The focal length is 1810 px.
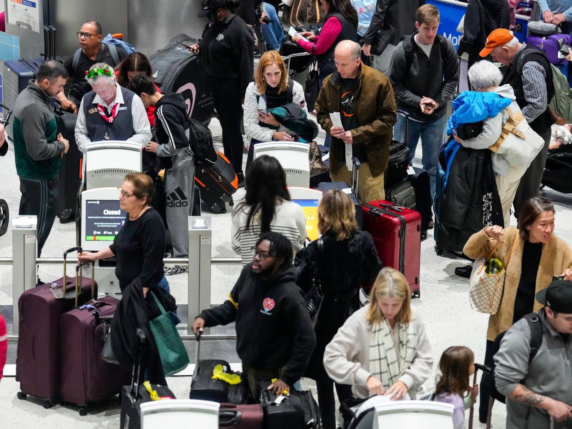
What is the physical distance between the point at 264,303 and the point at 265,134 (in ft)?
18.6

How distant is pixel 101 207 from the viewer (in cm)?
1320

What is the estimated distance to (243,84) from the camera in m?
18.7

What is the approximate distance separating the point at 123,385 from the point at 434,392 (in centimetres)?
255

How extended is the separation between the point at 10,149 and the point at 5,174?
2015mm

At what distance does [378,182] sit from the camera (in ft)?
51.0

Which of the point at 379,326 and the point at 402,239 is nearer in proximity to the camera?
the point at 379,326

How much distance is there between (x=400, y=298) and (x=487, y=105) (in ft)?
20.6

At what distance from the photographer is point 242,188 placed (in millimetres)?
20141

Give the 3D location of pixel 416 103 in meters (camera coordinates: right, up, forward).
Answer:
(1.23, 1.04, 17.08)

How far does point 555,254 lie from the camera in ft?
33.7

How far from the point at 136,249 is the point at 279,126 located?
3956mm

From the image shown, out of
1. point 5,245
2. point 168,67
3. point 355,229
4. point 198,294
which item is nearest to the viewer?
point 355,229

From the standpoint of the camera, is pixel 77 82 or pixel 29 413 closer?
pixel 29 413

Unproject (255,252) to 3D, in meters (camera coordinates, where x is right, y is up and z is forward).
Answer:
(-0.16, -0.20, 9.44)

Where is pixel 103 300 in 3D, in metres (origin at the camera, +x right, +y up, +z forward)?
(-1.18, -0.55, 11.73)

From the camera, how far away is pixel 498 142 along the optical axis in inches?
594

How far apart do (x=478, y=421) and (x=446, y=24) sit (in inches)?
507

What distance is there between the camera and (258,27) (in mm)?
26719

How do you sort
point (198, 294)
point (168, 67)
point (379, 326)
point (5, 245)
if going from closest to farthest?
point (379, 326)
point (198, 294)
point (5, 245)
point (168, 67)

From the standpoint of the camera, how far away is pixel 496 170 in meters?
15.4

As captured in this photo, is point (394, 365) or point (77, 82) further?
point (77, 82)

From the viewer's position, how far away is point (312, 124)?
14953 millimetres
